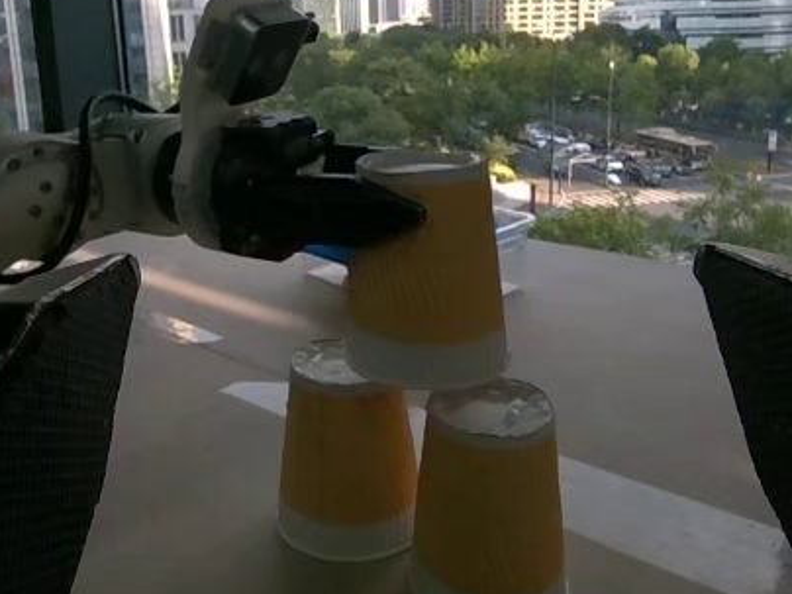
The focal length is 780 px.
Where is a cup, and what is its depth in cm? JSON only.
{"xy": [487, 557], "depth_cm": 29.7}
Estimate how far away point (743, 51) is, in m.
0.885
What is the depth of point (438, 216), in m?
0.296
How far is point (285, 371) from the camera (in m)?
0.532
